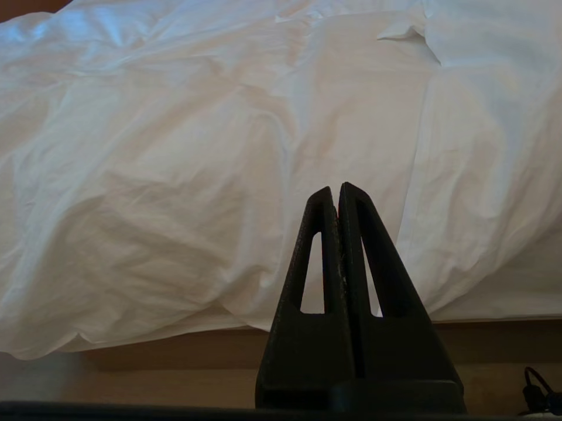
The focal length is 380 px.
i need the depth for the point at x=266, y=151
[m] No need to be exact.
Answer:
Roughly 0.38m from the viewpoint.
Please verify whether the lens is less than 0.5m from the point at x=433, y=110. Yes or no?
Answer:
yes
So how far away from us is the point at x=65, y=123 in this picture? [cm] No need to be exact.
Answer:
I'd estimate 46cm.
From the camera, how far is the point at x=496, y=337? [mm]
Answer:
Approximately 774mm.
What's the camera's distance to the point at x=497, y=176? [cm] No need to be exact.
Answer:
It's roughly 32cm from the lens.
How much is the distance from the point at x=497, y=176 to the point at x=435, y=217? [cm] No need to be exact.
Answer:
Around 6cm, point to point.
